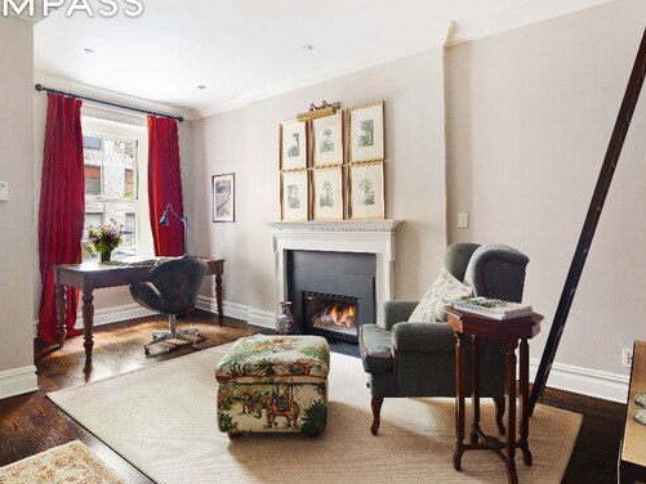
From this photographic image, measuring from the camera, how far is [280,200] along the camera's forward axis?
178 inches

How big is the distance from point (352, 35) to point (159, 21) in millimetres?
1486

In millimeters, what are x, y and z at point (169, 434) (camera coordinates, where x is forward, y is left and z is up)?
(2330, 843, -1058)

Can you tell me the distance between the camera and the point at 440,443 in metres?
2.20

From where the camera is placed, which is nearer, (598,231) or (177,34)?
(598,231)

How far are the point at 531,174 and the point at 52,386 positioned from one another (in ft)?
12.4

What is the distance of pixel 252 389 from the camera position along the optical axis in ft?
7.31

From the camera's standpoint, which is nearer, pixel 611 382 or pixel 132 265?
pixel 611 382

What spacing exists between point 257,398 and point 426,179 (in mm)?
2169

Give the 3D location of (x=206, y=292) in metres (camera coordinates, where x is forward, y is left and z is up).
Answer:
(5.62, 1.54, -0.67)

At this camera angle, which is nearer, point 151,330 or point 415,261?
point 415,261

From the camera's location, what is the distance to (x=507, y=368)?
1.87 metres

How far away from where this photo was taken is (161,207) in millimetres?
5281

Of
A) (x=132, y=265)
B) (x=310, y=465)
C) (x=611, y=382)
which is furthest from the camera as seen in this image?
(x=132, y=265)

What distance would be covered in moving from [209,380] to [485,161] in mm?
2648

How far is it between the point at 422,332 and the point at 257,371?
88 centimetres

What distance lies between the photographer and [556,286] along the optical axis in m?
2.95

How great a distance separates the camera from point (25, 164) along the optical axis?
9.76 feet

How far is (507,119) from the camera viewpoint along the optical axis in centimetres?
309

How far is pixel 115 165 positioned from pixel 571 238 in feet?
16.0

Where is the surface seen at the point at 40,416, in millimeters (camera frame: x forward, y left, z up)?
(2586, 1720, -1064)

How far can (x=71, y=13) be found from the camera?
3.01m

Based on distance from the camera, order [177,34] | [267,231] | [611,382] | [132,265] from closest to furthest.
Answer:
[611,382], [177,34], [132,265], [267,231]
